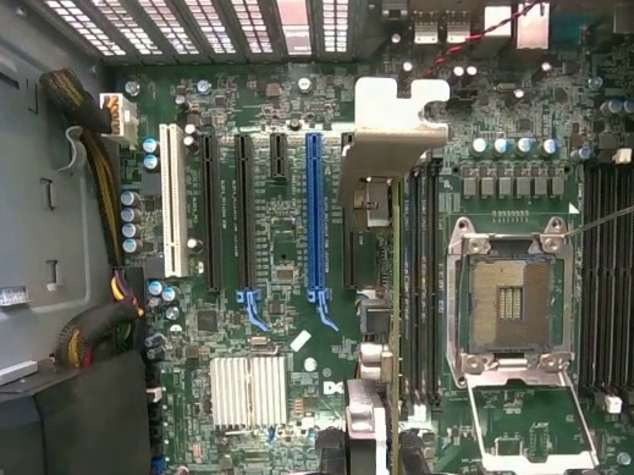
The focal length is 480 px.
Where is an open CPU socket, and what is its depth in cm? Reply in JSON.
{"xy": [505, 293], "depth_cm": 28.8}
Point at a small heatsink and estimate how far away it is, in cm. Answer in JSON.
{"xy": [249, 391], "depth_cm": 28.8}
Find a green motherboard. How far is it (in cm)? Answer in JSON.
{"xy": [284, 243], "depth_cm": 28.6}
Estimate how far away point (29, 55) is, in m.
0.21
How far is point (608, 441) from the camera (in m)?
0.30
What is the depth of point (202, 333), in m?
0.29
